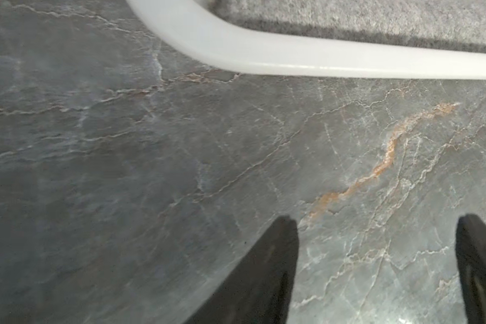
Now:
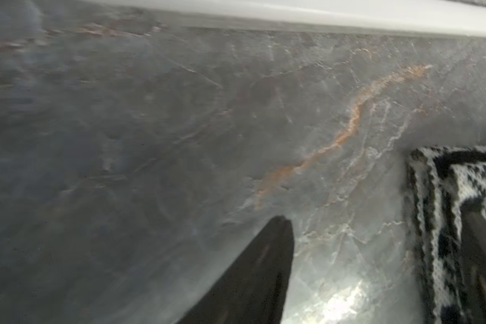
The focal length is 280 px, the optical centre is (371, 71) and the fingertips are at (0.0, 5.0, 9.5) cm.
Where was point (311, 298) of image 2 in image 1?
[354, 316]
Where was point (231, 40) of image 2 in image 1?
[290, 84]
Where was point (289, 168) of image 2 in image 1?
[335, 194]
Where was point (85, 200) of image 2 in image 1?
[185, 212]
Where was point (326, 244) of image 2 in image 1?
[366, 266]
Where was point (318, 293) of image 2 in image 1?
[359, 312]
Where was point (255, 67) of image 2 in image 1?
[308, 106]
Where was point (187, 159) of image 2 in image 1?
[256, 182]
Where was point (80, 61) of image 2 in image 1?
[185, 102]
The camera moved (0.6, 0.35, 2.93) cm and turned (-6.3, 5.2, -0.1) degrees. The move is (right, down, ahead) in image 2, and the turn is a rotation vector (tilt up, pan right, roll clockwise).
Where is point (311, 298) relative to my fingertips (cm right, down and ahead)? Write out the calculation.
Match in image 1: (354, 316)
Lens distortion: small, but non-square pixels can throw off triangulation
Depth ≈ 15.2 cm
Right of the camera ≈ -3.2 cm
Down from the camera ≈ 11.6 cm
From the fingertips = (right, down, depth) - fingertips = (-3.2, 11.6, 15.2) - (0.0, 5.0, 9.5) = (-3.2, 6.6, 5.7) cm
Between the fingers? no
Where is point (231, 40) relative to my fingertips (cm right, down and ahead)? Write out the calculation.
Match in image 1: (290, 84)
Lens distortion: small
Corrected for the turn = (290, 84) rotated by (6.3, -5.2, 0.1) degrees = (262, 53)
Parallax in x = 262 - 231 = 31 px
Pixels from centre = 262 - 371 = -109 px
Depth = (focal length × move right - pixels from centre × move ahead) / parallax = (280 × 0.6 - (-109) × 2.93) / 31 = (168 - (-319.37)) / 31 = 487.37 / 31 = 15.7 cm
Right of the camera = (x - centre x) × depth / focal length = (231 - 371) × 15.7 / 280 = -7.8 cm
Down from the camera = (y - centre y) × depth / focal length = (40 - 71) × 15.7 / 280 = -1.7 cm
From the fingertips = (right, down, depth) - fingertips = (-7.8, -1.7, 15.7) - (0.0, 5.0, 9.5) = (-7.8, -6.7, 6.2) cm
Between the fingers? no
